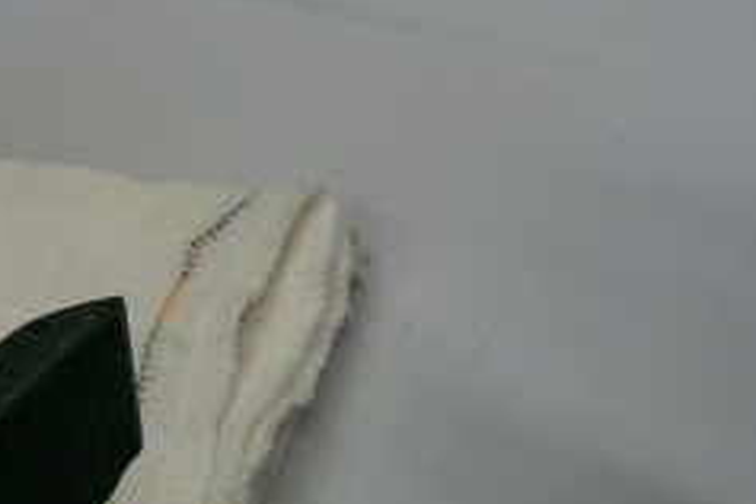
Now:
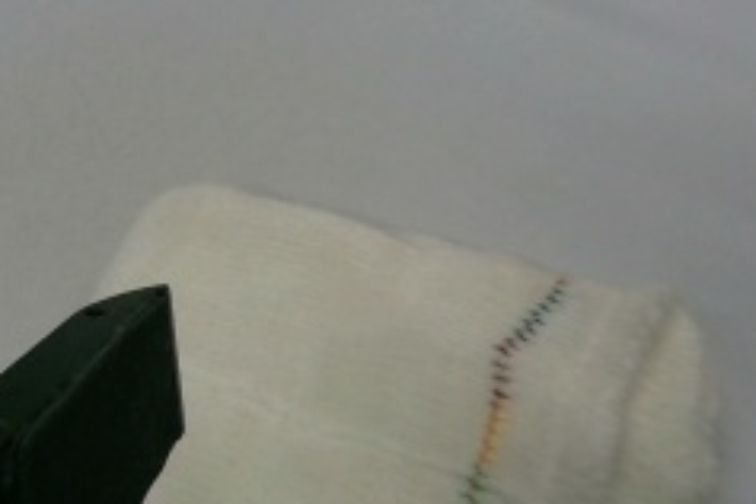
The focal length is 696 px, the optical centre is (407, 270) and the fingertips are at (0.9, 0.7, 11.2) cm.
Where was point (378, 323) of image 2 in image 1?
[107, 238]
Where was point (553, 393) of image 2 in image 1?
[224, 269]
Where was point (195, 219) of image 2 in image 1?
out of view
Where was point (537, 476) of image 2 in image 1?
[197, 323]
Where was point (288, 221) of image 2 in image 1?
[57, 177]
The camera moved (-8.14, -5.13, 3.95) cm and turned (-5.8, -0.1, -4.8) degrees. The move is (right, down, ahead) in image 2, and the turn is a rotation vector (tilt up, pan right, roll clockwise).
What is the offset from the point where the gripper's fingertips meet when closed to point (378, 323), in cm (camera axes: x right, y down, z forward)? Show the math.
Same point in image 1: (107, 238)
Lens distortion: small
Corrected for the turn = (107, 238) rotated by (5.8, 0.1, 4.8) degrees = (112, 142)
Shift in x = 112 − 378 = -266 px
Pixels from centre = 112 − 407 = -295 px
Depth = (focal length × move right − pixels from centre × move ahead) ÷ shift = (696 × (-8.14) − (-295) × 3.95) ÷ (-266) = (-5665.44 − (-1165.25)) ÷ (-266) = -4500.19 ÷ (-266) = 16.9 cm
Right of the camera = (x − centre x) × depth ÷ focal length = (378 − 407) × 16.9 ÷ 696 = -0.7 cm
Down from the camera = (y − centre y) × depth ÷ focal length = (323 − 270) × 16.9 ÷ 696 = 1.3 cm
From the fingertips = (right, down, depth) − fingertips = (-0.7, 1.3, 16.9) − (0.9, 0.7, 11.2) = (-1.6, 0.6, 5.7) cm
Is that point where the fingertips would close? no
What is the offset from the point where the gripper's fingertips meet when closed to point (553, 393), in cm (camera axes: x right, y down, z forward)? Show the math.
Same point in image 1: (224, 269)
Lens distortion: small
Corrected for the turn = (224, 269) rotated by (5.8, 0.1, 4.8) degrees = (228, 183)
Shift in x = 228 − 553 = -325 px
Pixels from centre = 228 − 407 = -179 px
Depth = (focal length × move right − pixels from centre × move ahead) ÷ shift = (696 × (-8.14) − (-179) × 3.95) ÷ (-325) = (-5665.44 − (-707.05)) ÷ (-325) = -4958.39 ÷ (-325) = 15.3 cm
Right of the camera = (x − centre x) × depth ÷ focal length = (553 − 407) × 15.3 ÷ 696 = 3.2 cm
Down from the camera = (y − centre y) × depth ÷ focal length = (393 − 270) × 15.3 ÷ 696 = 2.7 cm
From the fingertips = (right, down, depth) − fingertips = (3.2, 2.7, 15.3) − (0.9, 0.7, 11.2) = (2.3, 2.0, 4.1) cm
Is that point where the fingertips would close? no
